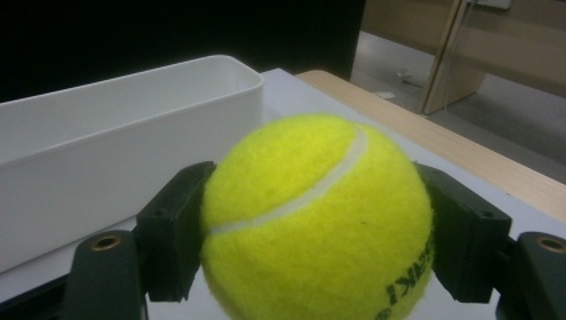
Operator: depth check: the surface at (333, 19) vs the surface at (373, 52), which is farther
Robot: surface at (373, 52)
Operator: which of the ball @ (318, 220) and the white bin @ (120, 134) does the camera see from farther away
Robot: white bin
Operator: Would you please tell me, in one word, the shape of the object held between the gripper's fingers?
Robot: Round
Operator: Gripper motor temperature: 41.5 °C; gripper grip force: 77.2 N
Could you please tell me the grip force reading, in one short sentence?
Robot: The grip force reading is 77.2 N.
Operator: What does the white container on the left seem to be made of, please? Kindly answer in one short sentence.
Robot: It seems to be made of smooth plastic.
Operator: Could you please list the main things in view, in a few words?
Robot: Tennis ball, white bin, gripper fingers, table.
